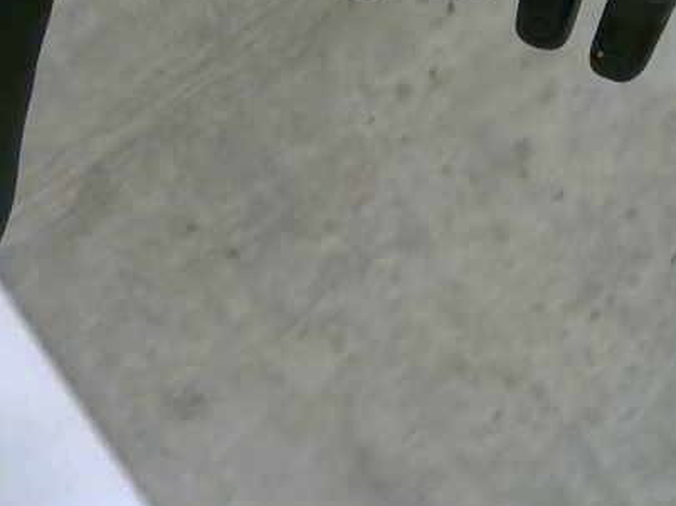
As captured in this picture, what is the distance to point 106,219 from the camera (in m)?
0.536

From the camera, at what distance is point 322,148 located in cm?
52.9

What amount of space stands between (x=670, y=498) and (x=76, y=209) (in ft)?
1.695

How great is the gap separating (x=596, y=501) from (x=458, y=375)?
0.141 metres

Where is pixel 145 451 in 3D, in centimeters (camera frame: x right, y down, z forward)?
(-15.2, 15.6, 52.8)

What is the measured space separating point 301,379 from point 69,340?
0.189 metres

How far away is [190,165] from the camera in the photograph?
21.02 inches

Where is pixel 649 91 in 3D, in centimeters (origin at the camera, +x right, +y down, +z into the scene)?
(24.7, -12.8, 51.6)

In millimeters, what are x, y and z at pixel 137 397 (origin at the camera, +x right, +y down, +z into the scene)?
(-159, 114, 530)

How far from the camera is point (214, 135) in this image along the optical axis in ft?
1.751

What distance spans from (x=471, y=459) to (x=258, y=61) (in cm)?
35.7

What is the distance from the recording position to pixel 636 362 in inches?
20.10

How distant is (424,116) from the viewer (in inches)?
20.67

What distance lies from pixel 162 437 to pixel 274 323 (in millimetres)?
127

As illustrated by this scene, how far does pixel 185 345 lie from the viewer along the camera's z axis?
1.738 ft

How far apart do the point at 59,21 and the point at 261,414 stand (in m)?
0.363

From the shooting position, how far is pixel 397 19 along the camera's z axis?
529 mm

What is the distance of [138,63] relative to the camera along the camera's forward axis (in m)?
0.539
